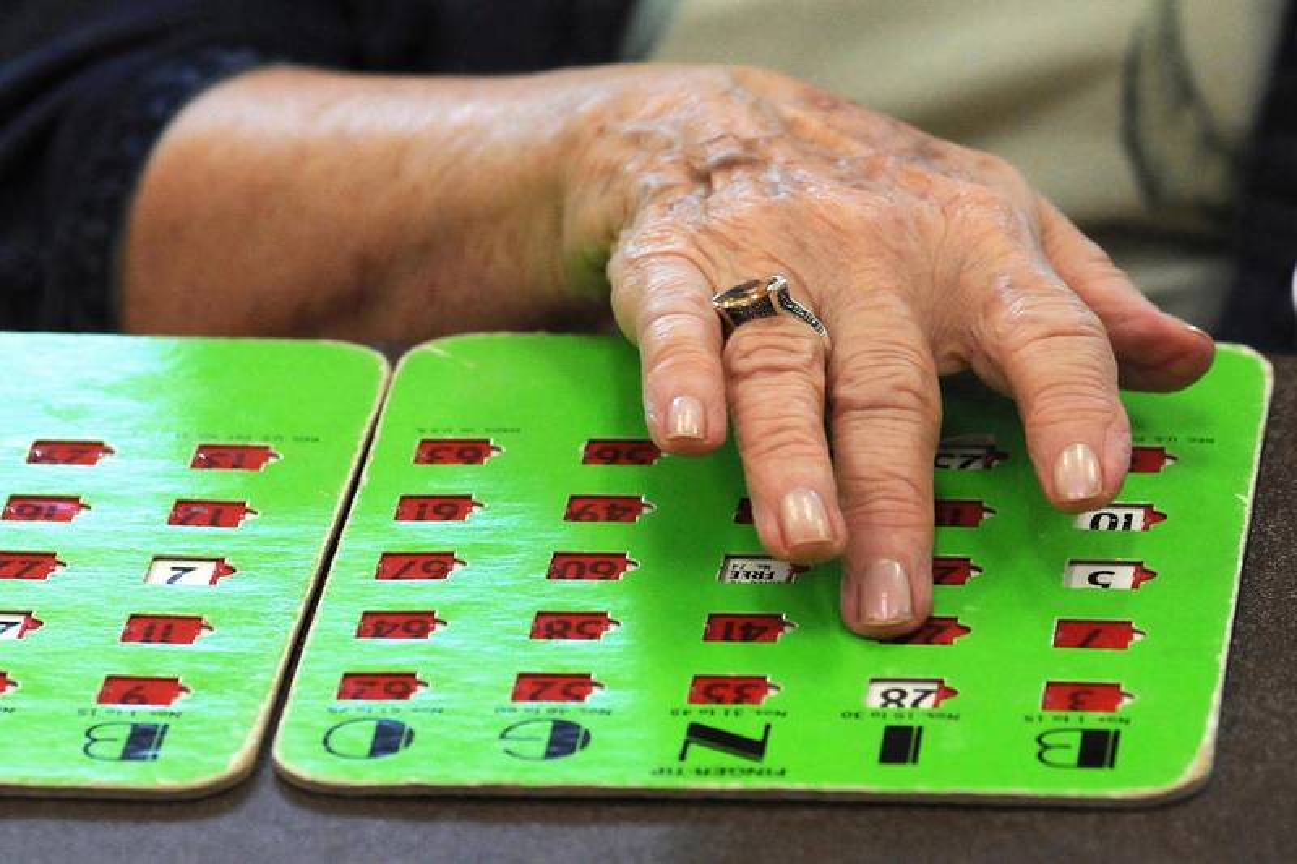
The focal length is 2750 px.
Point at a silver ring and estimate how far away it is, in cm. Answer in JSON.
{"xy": [764, 303], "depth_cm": 55.7}
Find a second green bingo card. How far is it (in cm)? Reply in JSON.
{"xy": [738, 644], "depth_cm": 52.1}
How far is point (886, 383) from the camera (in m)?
0.550
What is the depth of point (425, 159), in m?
0.688
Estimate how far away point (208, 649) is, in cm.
52.9
